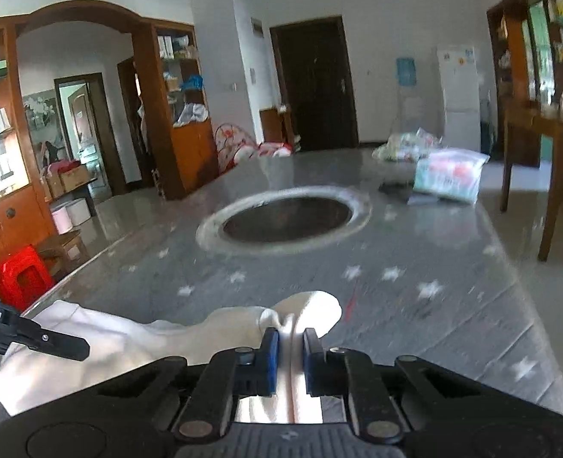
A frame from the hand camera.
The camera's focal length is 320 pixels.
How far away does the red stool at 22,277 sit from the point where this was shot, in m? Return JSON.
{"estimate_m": 1.37}
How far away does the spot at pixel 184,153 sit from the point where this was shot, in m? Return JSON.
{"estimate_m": 3.45}
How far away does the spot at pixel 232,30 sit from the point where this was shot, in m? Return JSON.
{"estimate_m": 3.32}
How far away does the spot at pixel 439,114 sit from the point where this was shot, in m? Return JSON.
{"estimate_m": 3.52}
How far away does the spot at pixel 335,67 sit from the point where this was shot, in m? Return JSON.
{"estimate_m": 4.02}
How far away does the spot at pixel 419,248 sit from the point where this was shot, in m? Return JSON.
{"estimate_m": 0.39}
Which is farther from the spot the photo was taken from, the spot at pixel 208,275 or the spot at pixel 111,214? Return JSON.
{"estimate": "spot at pixel 111,214"}
